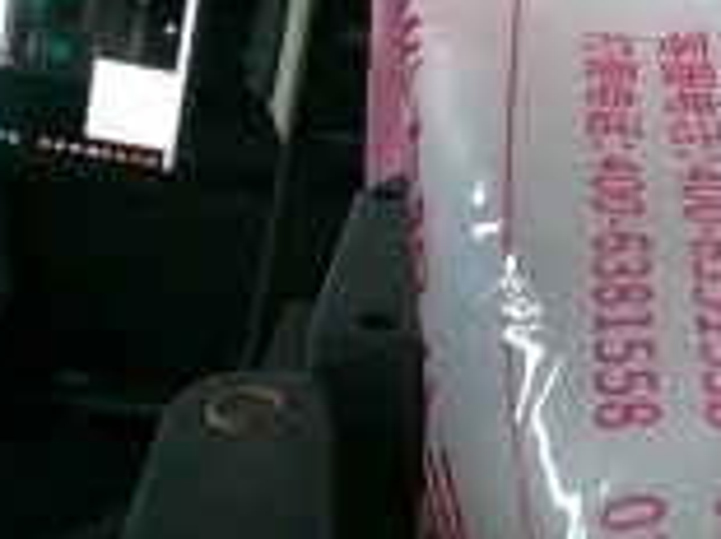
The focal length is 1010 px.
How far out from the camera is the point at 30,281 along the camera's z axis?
1.929m

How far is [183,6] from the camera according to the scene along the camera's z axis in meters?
1.668

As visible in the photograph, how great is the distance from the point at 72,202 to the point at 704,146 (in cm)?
185.2

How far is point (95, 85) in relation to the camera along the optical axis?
169.9cm

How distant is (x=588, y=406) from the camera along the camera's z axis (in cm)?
8.0

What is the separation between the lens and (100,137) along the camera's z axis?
172.4 centimetres

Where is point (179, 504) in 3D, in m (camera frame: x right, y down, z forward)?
(-0.011, 0.015, 0.068)

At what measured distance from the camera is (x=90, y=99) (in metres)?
1.705

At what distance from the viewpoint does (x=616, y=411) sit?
79 mm

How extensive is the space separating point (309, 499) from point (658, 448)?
28 mm

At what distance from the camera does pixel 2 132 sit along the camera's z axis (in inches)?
67.71

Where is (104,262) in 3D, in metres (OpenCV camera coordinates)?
(-0.448, -0.013, 1.906)

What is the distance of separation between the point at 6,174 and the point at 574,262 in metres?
1.861

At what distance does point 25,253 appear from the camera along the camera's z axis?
1.917 meters

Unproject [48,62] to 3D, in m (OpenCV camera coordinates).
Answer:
(-0.483, -0.329, 1.689)

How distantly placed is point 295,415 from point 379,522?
0.012m
